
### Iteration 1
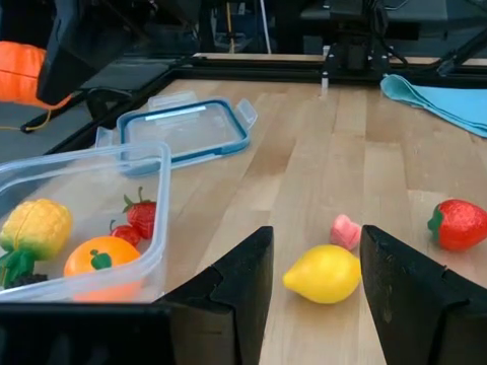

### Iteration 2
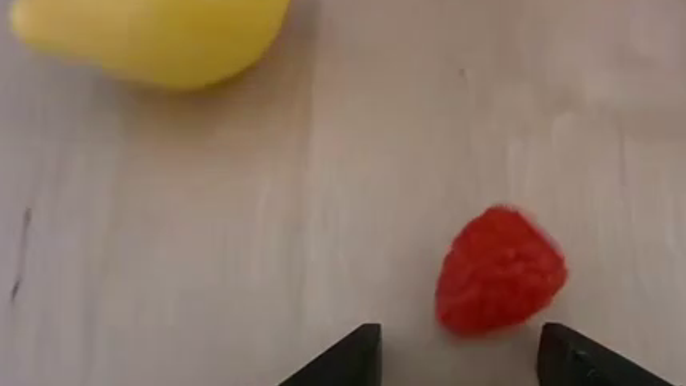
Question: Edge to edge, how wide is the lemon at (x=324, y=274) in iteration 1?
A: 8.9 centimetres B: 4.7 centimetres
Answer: B: 4.7 centimetres

